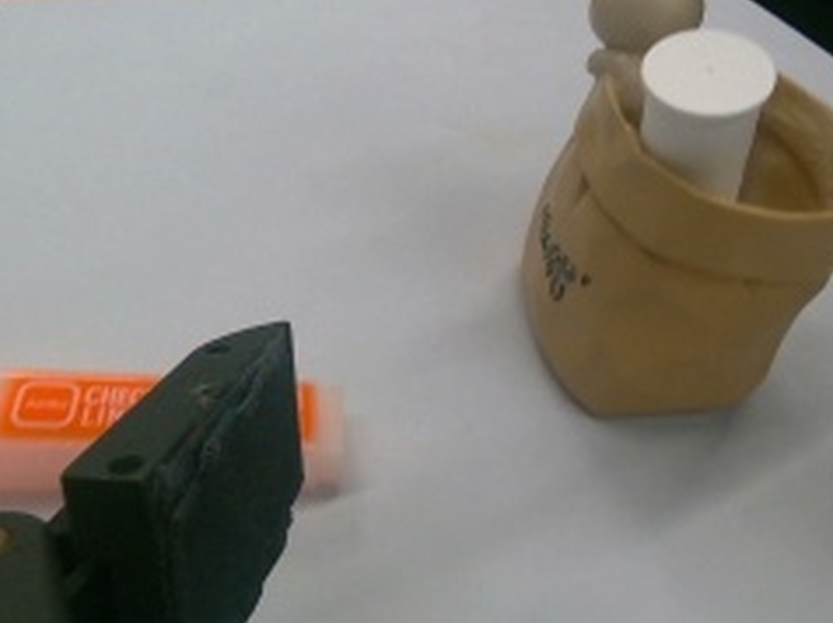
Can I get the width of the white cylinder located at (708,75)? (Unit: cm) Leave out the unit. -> 2.3
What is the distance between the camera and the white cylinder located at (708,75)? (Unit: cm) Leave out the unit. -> 15.3
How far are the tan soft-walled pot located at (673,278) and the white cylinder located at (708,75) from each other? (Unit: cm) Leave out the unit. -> 4.4
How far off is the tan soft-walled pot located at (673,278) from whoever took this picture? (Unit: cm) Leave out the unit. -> 17.3
